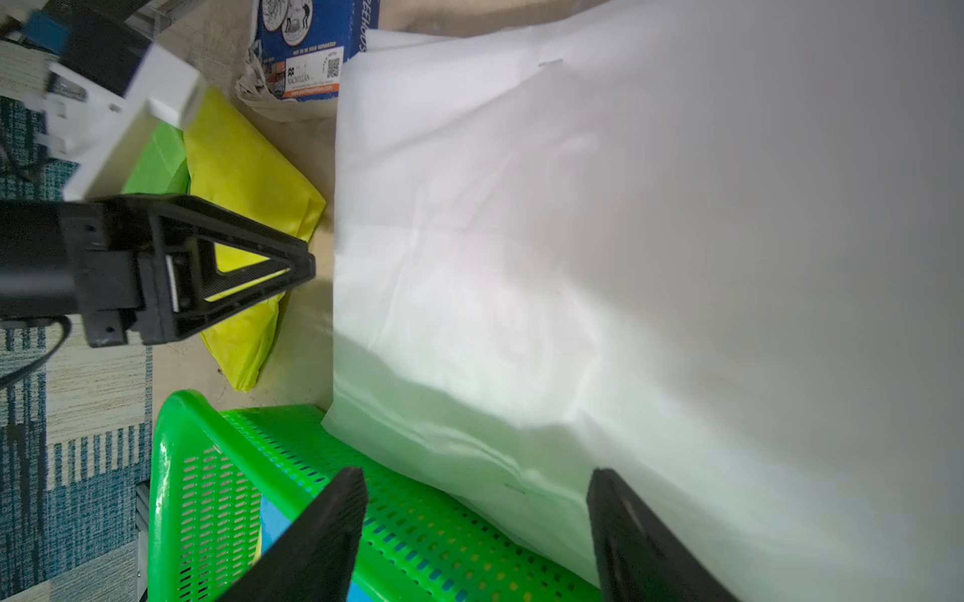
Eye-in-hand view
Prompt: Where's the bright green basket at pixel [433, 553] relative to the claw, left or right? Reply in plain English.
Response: In this image, the bright green basket at pixel [433, 553] sits on the gripper's left.

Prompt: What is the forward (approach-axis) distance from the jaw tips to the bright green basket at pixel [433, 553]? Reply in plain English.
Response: Measured along the approach axis, the fingertips are short of the bright green basket at pixel [433, 553] by 3.6 cm.

